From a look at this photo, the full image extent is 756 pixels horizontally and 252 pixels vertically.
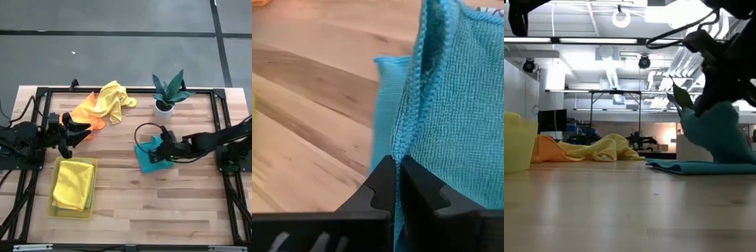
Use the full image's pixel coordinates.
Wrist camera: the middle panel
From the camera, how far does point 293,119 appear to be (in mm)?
272

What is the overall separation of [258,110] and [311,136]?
0.107 meters

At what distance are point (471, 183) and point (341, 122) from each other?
139 millimetres

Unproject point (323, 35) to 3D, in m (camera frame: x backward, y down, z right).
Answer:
(-0.259, -0.104, -0.063)

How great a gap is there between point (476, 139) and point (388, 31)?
0.134 m

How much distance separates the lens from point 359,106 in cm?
22.7

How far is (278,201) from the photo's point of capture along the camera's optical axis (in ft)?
0.892

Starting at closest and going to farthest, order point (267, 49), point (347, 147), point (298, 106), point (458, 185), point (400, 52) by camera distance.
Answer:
point (458, 185), point (400, 52), point (347, 147), point (298, 106), point (267, 49)

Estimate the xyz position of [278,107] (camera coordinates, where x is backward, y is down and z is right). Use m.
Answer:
(-0.286, -0.024, -0.126)

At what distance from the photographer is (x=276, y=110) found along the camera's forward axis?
0.288m

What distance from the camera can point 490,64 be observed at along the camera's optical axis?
0.151 meters

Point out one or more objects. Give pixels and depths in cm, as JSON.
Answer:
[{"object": "teal towel", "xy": [499, 112], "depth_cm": 14.9}]

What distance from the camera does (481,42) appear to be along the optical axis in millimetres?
152

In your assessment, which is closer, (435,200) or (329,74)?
(435,200)

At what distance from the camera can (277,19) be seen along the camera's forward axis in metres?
0.303

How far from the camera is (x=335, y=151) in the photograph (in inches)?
9.31

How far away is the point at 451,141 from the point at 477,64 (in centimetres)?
5.4

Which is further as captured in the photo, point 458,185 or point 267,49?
point 267,49
